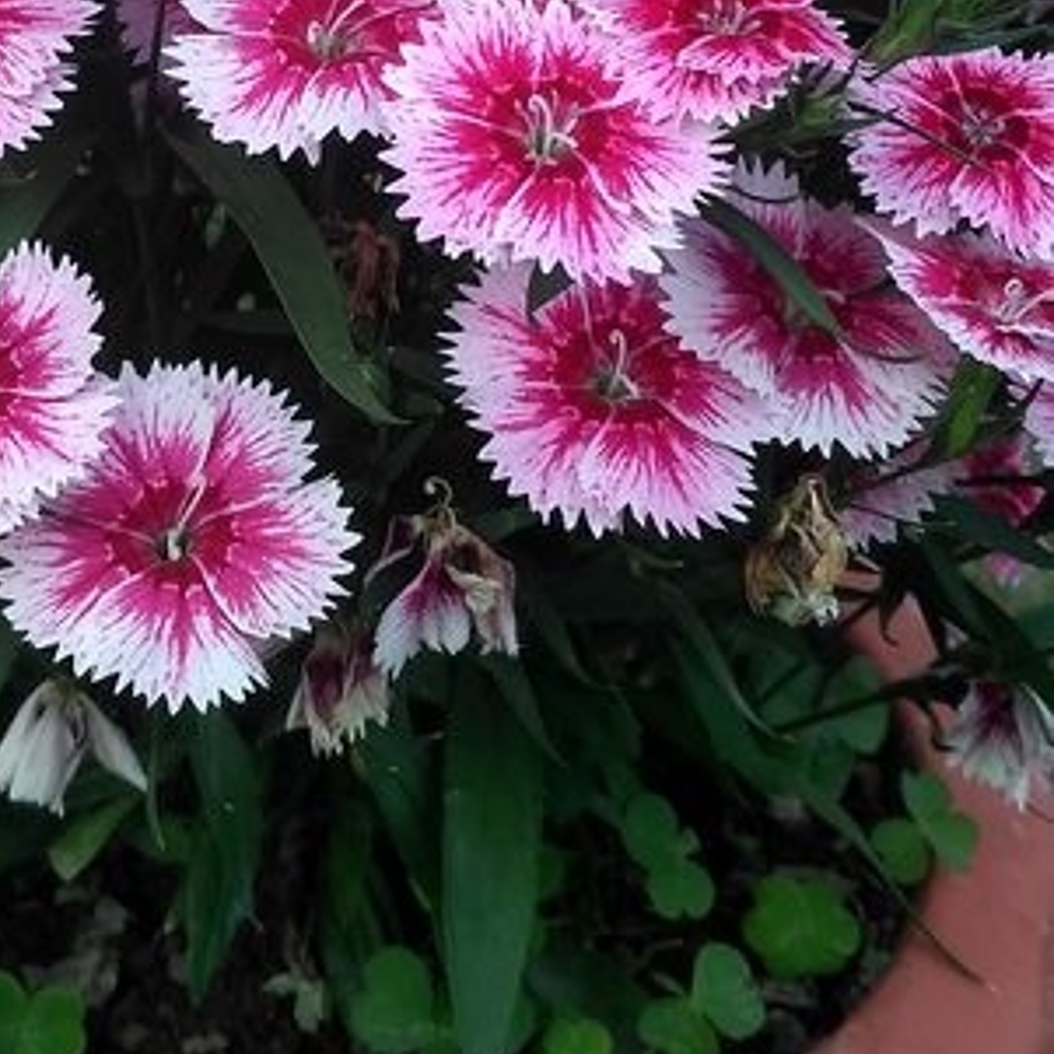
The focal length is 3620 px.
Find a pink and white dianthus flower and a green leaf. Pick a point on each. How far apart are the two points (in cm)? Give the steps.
Pink and white dianthus flower: pixel (183, 541), depth ≈ 40.3 cm
Green leaf: pixel (488, 866), depth ≈ 44.6 cm
Difference in the image plane ≈ 5.9 cm
Depth difference = 44.6 - 40.3 = 4.3 cm
Total distance = √(difference in the image plane² + depth difference²) = √(5.9² + 4.3²) = 7.3 cm
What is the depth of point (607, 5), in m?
0.387
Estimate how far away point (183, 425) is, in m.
0.409
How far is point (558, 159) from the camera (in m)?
0.377
